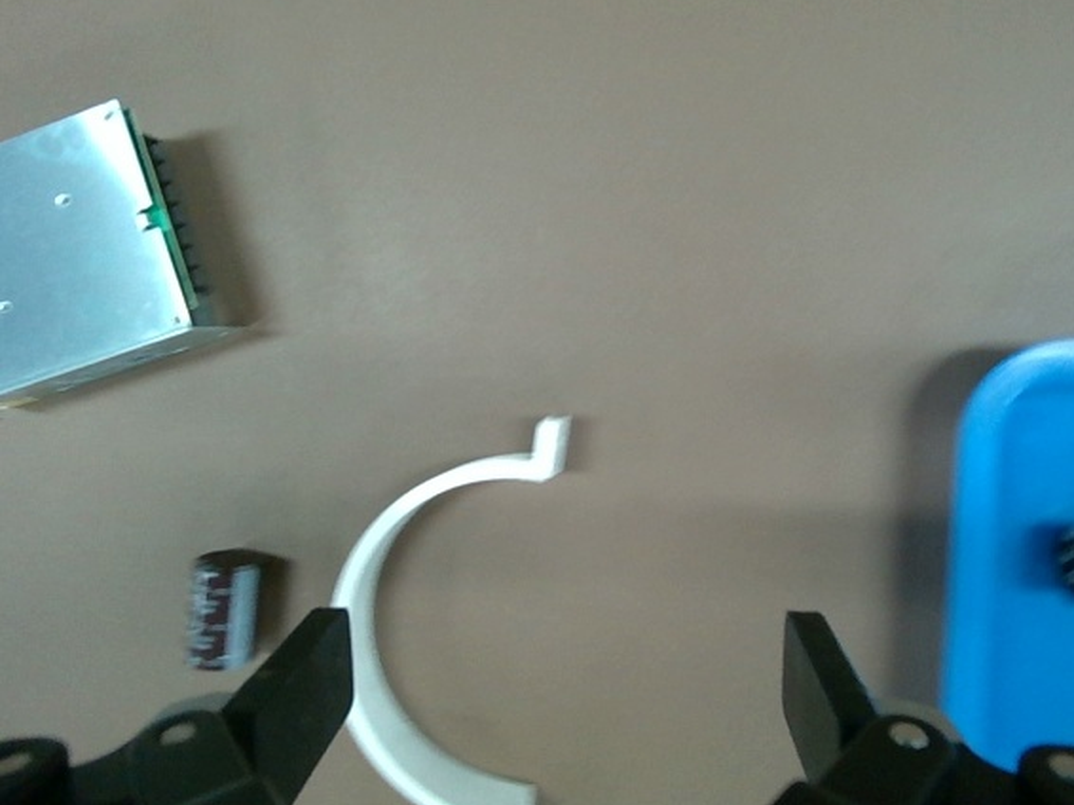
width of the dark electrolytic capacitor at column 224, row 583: 0.027 m.
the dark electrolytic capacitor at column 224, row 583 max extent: 0.052 m.
